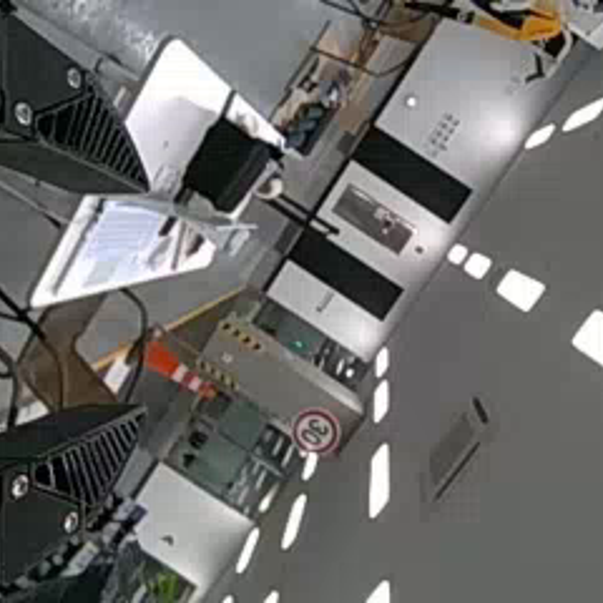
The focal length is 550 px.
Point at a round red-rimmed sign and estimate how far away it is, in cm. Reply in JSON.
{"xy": [315, 430], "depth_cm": 499.7}
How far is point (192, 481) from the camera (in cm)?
1095.6
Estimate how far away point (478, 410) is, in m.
4.36
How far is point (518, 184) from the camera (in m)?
8.37
